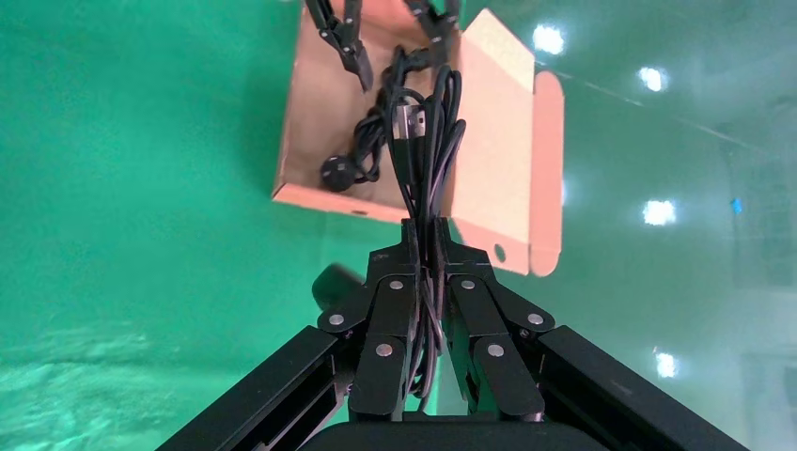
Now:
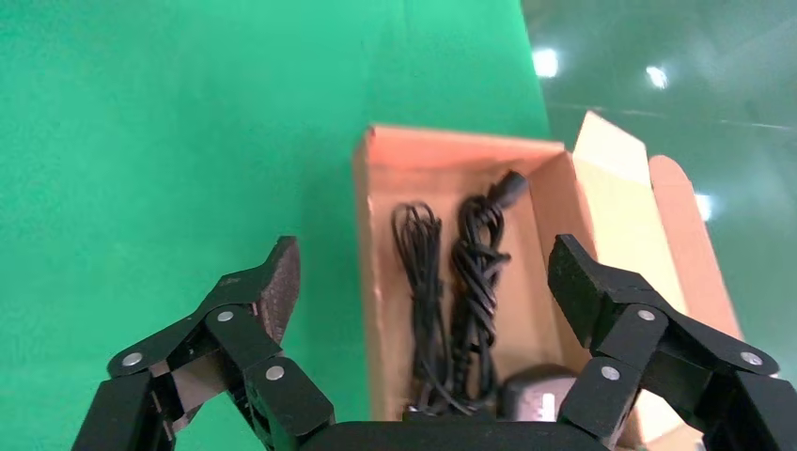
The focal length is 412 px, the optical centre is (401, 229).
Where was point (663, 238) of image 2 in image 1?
[529, 128]
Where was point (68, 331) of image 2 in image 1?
[105, 39]
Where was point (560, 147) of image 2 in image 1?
[456, 26]
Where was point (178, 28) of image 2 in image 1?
out of view
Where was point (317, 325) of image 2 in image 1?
[263, 92]
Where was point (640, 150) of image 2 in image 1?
[530, 63]
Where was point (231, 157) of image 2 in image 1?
out of view
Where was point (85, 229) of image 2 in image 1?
out of view
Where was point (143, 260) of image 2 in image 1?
[157, 14]
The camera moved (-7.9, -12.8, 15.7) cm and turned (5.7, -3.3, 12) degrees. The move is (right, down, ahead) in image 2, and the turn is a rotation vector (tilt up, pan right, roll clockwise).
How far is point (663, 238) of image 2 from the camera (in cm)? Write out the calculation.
Same point in image 1: (529, 128)
Lens distortion: small
With the camera's turn undone = (529, 128) rotated by (-5.7, 3.3, -12) degrees = (533, 142)
Disparity in x = 533 − 663 = -130 px
Pixels from centre = 533 − 401 = 132 px
Depth = (focal length × move right − pixels from centre × move ahead) ÷ disparity = (412 × (-7.9) − 132 × 15.7) ÷ (-130) = (-3254.8 − 2072.4) ÷ (-130) = -5327.2 ÷ (-130) = 41.0 cm
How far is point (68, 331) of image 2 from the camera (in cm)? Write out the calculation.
Same point in image 1: (105, 39)
Lens distortion: small
With the camera's turn undone = (105, 39) rotated by (-5.7, 3.3, -12) degrees = (122, 150)
Disparity in y = 150 − 331 = -181 px
Pixels from centre = 150 − 229 = -79 px
Depth = (focal length × move down − pixels from centre × move ahead) ÷ disparity = (412 × (-12.8) − (-79) × 15.7) ÷ (-181) = (-5273.6 − (-1240.3)) ÷ (-181) = -4033.3 ÷ (-181) = 22.3 cm
